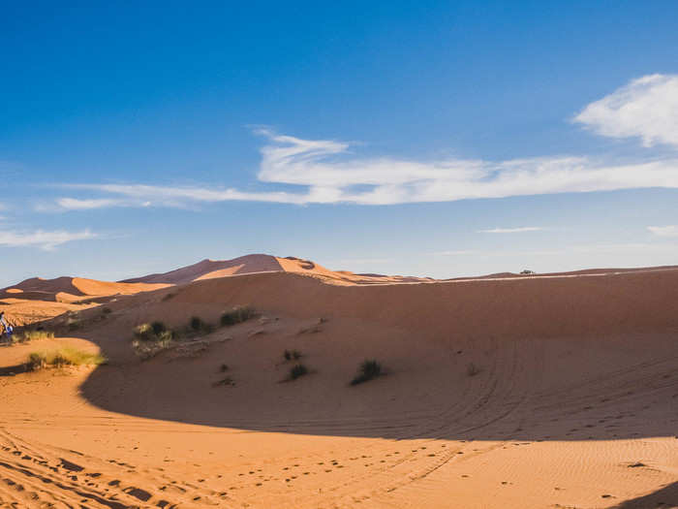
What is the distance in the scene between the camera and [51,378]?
13.4m

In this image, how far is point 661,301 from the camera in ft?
42.9

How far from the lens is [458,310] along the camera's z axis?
52.0ft

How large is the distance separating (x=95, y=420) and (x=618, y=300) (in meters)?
13.9

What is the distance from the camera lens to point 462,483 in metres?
5.29

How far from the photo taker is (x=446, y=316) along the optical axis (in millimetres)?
15727

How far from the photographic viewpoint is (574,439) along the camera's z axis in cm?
673

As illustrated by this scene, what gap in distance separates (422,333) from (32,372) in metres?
11.6

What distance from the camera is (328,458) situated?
6.86 m

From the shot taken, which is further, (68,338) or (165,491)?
(68,338)

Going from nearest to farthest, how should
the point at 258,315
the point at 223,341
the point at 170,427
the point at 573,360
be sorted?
the point at 170,427, the point at 573,360, the point at 223,341, the point at 258,315

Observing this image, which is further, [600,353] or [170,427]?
[600,353]

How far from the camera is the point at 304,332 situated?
53.7 ft

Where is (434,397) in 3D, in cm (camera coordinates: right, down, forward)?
(208, 313, 1034)

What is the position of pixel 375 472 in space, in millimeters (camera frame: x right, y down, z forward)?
(456, 2735, 5941)

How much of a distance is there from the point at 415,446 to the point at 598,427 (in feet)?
9.32

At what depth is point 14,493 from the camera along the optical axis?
5.43 metres

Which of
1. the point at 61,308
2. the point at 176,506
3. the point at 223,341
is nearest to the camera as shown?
the point at 176,506

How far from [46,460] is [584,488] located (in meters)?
6.98

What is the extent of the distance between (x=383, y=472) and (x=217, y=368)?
948cm

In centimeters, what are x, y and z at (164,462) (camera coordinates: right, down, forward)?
(-250, 297, 676)

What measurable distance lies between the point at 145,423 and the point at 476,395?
7.02m

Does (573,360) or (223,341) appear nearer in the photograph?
(573,360)
